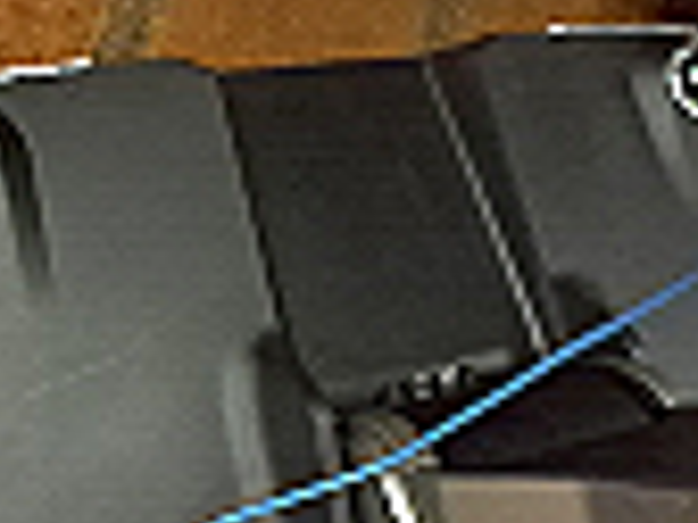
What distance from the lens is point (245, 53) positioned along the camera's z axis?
79.2cm

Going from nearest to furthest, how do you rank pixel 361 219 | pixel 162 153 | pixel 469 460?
pixel 469 460
pixel 162 153
pixel 361 219

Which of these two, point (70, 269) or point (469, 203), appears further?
point (469, 203)

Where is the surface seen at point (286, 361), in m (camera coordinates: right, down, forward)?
(-0.036, 0.056, 0.420)

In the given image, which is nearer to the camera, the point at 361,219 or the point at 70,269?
the point at 70,269

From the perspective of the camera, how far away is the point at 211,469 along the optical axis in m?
0.39

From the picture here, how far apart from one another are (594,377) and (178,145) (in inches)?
10.46

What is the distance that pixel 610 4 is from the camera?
0.98 metres

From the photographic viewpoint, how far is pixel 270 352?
0.42 metres

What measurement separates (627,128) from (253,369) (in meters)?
0.35

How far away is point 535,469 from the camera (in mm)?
324

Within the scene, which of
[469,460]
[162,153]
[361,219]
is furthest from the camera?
[361,219]

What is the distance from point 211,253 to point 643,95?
366mm

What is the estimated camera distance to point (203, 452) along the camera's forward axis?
0.40 metres

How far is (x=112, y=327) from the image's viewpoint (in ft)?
1.31

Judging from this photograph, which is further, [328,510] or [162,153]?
[162,153]

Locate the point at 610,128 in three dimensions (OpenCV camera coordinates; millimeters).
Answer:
(189, -96, 588)

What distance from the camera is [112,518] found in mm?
374

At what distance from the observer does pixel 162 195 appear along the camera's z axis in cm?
42.9

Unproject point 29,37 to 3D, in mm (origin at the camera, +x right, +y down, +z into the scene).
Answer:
(-309, -217, 709)

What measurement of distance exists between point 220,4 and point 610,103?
16.15 inches

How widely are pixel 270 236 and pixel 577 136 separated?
243 mm
